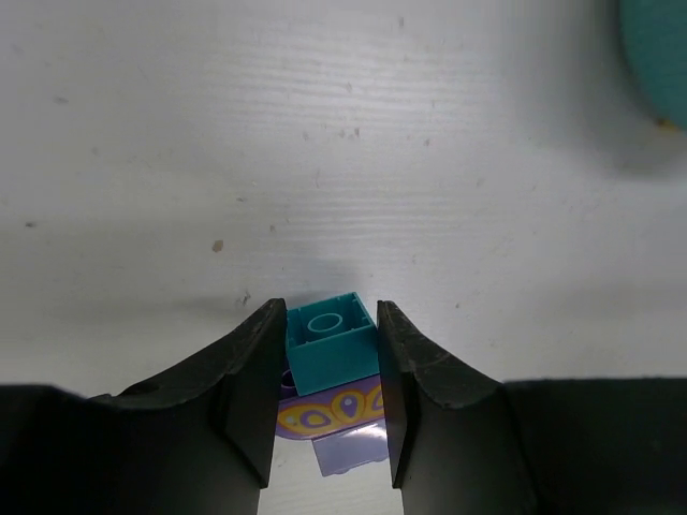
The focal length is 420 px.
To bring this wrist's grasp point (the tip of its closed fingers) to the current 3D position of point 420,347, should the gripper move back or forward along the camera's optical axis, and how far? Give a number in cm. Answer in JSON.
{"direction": "back", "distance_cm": 5.1}

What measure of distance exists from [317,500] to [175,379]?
0.178 metres

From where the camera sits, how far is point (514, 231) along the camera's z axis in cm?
22.2

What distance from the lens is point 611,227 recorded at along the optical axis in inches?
9.40

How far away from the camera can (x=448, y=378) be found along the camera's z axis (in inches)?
3.10

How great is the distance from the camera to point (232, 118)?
17.3cm

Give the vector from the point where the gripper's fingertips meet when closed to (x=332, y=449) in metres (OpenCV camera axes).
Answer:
(0.001, 0.051, 0.003)

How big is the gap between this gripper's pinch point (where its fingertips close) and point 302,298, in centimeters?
5.0

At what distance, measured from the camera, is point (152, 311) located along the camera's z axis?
18.0 centimetres

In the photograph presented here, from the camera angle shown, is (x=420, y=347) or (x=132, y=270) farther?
(x=132, y=270)

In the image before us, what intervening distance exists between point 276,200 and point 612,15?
193 mm

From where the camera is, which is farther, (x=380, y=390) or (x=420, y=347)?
(x=380, y=390)

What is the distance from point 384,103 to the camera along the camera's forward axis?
189 mm

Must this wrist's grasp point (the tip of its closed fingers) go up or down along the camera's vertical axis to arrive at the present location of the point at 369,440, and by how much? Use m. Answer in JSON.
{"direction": "down", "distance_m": 0.049}

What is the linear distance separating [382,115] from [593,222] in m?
0.138

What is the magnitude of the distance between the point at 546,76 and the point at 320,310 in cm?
16.3

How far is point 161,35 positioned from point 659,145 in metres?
0.261

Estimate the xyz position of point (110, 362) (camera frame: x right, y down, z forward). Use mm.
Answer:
(-102, 42, 179)

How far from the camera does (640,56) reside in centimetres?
19.6

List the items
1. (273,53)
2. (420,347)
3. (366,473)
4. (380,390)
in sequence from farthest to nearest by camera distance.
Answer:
(366,473)
(273,53)
(380,390)
(420,347)

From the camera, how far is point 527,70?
0.204 metres

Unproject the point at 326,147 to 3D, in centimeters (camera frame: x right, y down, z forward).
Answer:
(-0.9, -5.1, 18.6)

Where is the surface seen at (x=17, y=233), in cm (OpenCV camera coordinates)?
(-12.7, -1.2, 16.0)

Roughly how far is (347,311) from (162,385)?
0.097m

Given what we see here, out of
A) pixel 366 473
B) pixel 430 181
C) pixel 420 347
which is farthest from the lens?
pixel 366 473

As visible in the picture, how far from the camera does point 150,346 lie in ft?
0.600
